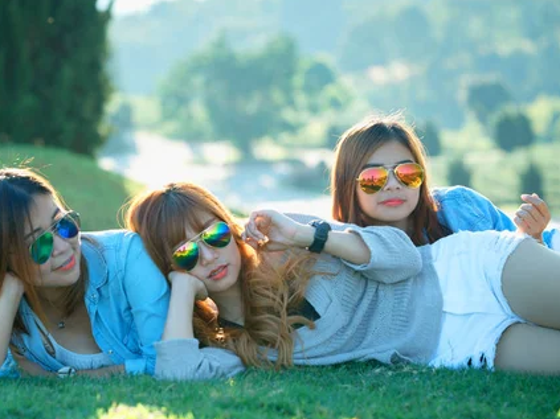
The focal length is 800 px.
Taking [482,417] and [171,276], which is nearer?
[482,417]

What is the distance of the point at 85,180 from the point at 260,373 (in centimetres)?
822

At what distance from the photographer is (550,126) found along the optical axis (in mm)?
36745

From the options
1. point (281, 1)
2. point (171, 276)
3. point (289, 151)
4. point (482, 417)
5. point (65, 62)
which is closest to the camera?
point (482, 417)

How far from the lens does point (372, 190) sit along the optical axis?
4581 millimetres

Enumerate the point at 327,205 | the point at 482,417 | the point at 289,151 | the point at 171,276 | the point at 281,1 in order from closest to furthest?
1. the point at 482,417
2. the point at 171,276
3. the point at 327,205
4. the point at 289,151
5. the point at 281,1

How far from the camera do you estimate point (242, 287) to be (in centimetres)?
410

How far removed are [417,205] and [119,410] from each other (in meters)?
2.37

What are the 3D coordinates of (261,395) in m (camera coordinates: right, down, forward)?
(-0.08, 0.81, 3.43)

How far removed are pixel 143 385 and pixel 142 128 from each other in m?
46.8

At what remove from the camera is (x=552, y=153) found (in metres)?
25.5

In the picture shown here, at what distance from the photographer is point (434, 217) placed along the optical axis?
489 cm

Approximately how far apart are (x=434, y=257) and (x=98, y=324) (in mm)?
1791

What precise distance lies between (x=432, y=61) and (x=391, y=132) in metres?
58.1

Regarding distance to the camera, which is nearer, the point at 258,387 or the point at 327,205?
the point at 258,387

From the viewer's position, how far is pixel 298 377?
388 centimetres

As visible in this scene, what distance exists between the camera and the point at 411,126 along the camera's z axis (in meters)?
4.96

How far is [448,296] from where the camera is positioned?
410 centimetres

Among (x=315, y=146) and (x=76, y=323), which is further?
(x=315, y=146)

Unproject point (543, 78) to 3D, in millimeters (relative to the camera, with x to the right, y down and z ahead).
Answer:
(18257, -9086, 56078)

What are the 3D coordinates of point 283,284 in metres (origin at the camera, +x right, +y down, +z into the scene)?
(0.02, 0.38, 4.02)

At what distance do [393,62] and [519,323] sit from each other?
62.3 m

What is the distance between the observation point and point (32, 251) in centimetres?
372
